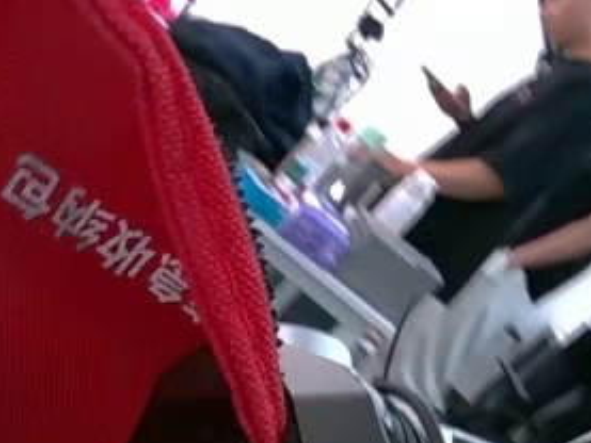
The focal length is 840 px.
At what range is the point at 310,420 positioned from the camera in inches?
2.84

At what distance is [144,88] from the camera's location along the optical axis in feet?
0.215

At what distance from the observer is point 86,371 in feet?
0.310

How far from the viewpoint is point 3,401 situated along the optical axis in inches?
3.81

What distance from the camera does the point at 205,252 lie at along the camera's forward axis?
0.070 metres

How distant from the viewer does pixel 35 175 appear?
8.6 cm

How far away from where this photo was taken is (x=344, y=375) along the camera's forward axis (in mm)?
80

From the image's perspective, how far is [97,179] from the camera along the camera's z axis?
8.6 centimetres
